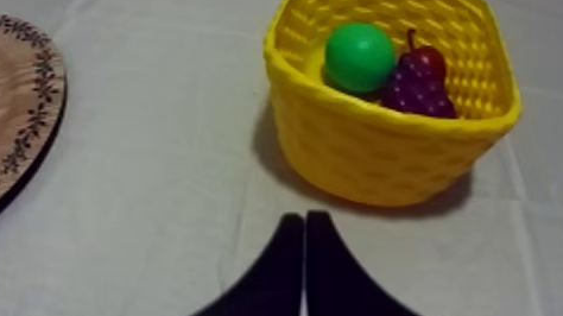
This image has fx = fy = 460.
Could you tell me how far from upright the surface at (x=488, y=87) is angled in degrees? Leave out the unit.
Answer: 8
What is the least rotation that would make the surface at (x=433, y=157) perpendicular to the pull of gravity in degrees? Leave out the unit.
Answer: 81
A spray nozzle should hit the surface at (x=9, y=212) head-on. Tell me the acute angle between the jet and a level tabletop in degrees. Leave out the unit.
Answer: 90
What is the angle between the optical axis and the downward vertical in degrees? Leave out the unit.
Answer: 41
